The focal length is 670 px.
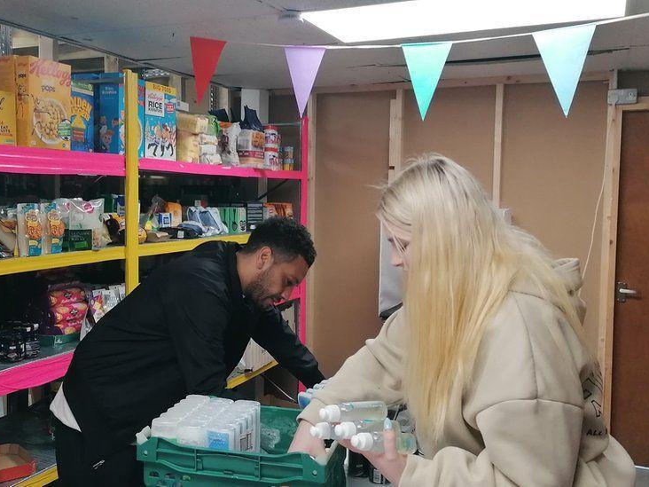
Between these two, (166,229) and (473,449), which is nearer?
(473,449)

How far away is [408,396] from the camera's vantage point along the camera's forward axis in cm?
149

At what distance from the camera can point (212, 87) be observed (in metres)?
4.50

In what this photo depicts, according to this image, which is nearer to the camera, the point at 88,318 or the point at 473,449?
the point at 473,449

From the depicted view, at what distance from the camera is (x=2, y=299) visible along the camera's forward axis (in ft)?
9.31

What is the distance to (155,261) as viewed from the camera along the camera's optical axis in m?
3.84

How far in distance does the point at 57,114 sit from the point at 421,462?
1.98 meters

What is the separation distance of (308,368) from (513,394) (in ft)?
4.76

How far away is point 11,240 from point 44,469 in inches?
36.5

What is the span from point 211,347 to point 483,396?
1.07 metres

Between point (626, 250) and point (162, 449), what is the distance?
152 inches

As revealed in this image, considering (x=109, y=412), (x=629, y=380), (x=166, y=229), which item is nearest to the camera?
(x=109, y=412)

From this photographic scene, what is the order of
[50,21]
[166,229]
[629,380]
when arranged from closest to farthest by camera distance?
[50,21] → [166,229] → [629,380]

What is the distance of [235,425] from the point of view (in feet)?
4.63

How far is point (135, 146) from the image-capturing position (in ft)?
9.58

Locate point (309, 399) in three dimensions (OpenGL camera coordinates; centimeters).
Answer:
(-4, -44, -188)

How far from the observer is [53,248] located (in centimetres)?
255

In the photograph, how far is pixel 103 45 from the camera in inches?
130

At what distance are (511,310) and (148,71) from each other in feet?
10.5

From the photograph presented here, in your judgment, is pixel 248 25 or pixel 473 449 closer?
pixel 473 449

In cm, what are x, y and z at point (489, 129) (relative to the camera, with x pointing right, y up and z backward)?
(111, 76, -458)

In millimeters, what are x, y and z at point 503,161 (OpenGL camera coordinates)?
(1195, 553, -4574)

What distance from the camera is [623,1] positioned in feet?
8.26
